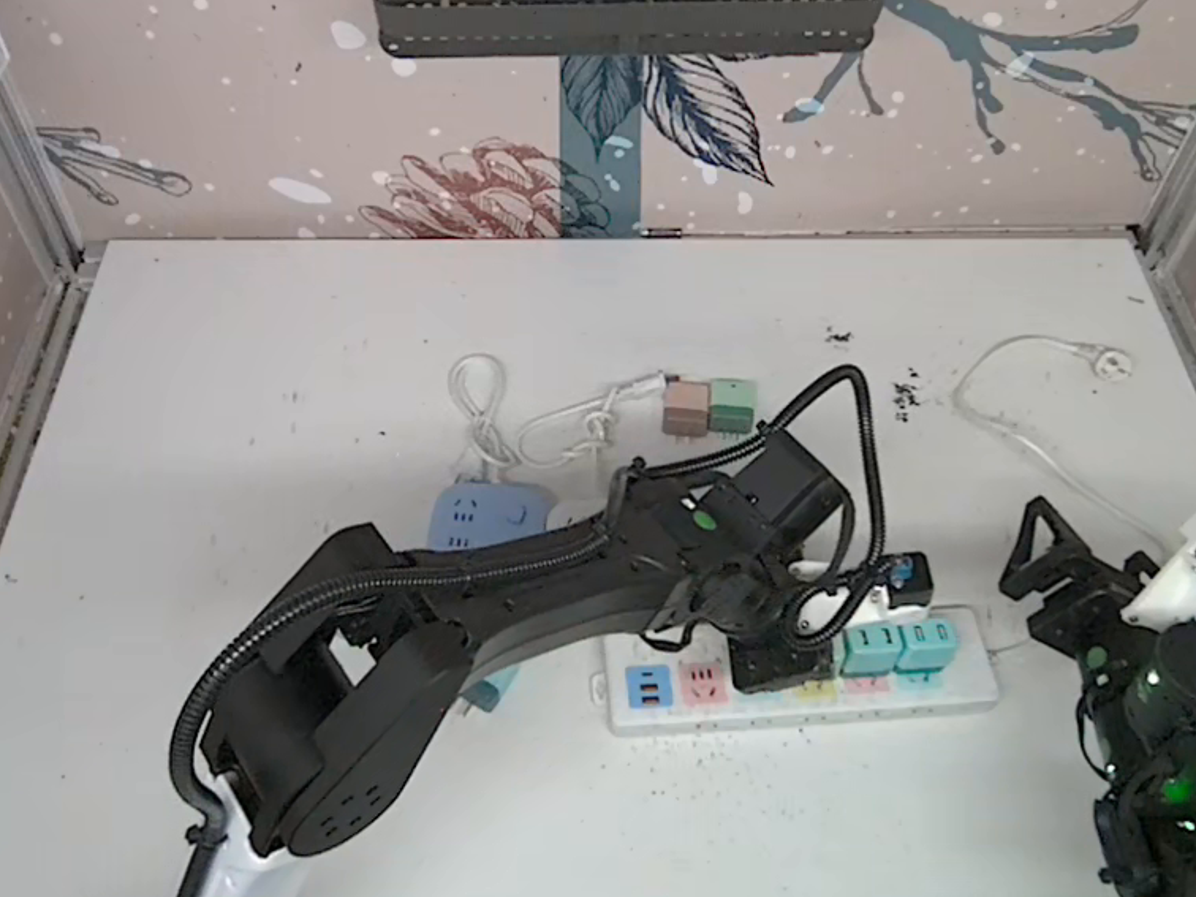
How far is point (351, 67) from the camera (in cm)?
111.8
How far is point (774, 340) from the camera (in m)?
1.15
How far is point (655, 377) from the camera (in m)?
1.09
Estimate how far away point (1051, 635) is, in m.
0.78
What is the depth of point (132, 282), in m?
1.23
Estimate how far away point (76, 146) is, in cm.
118.1
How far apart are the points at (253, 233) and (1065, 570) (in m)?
0.88
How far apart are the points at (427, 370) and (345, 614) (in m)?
0.58
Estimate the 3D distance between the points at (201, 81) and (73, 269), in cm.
28.9
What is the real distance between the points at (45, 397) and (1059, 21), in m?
1.04
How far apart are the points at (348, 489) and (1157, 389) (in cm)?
77.4
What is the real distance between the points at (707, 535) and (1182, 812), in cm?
32.4
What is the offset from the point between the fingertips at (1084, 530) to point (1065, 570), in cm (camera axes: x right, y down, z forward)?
-5.2, 1.2, -8.5
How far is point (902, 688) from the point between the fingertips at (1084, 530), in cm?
18.1
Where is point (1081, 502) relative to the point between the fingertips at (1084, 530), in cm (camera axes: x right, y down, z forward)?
7.5, 0.2, 16.9
